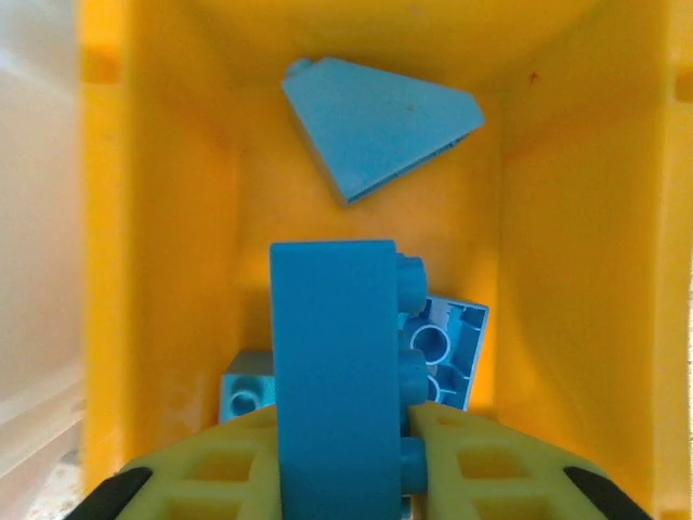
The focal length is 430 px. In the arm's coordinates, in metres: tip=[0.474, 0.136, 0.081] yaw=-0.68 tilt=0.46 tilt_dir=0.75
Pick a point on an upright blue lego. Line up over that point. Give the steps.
Upright blue lego: at (334, 358)
Where the gripper would land: (354, 421)
Error right in the picture ≈ -0.005 m
Error up in the picture ≈ 0.020 m
Picture right, in the arm's axes = (cos(yaw), sin(yaw)) = (cos(-0.68), sin(-0.68)) = (0.778, -0.629)
Picture up, in the arm's axes = (-sin(yaw), cos(yaw)) = (0.629, 0.778)
Move = error right × picture right + error up × picture up = -0.005 × (0.778, -0.629) + 0.020 × (0.629, 0.778) = (0.009, 0.019) m
Target = tip + move = (0.474, 0.136) + (0.009, 0.019) = (0.483, 0.155) m
Distance to move = √(0.009² + 0.019²) = 0.021 m
Lined up to begin with (within 0.02 m)? 0.021 ≥ 0.02, so no
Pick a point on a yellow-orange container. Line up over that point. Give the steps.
Yellow-orange container: at (161, 218)
Where the gripper would land: (354, 421)
Error right in the picture ≈ -0.041 m
Error up in the picture ≈ 0.045 m
Picture right, in the arm's axes = (cos(yaw), sin(yaw)) = (cos(-0.68), sin(-0.68)) = (0.778, -0.629)
Picture up, in the arm's axes = (-sin(yaw), cos(yaw)) = (0.629, 0.778)
Move = error right × picture right + error up × picture up = -0.041 × (0.778, -0.629) + 0.045 × (0.629, 0.778) = (-0.004, 0.061) m
Target = tip + move = (0.474, 0.136) + (-0.004, 0.061) = (0.470, 0.197) m
Distance to move = √((-0.004)² + 0.061²) = 0.061 m
Lined up to begin with (within 0.02 m)? 0.061 ≥ 0.02, so no
